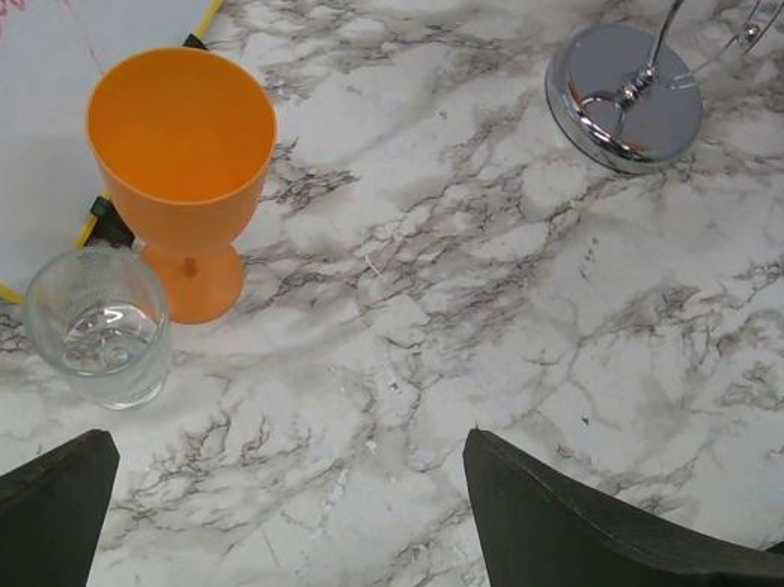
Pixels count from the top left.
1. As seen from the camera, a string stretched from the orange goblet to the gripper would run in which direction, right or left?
right
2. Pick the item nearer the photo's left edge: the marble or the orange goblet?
the orange goblet
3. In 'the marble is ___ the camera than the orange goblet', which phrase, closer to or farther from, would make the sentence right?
farther from
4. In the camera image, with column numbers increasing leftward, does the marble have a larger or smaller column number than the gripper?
smaller
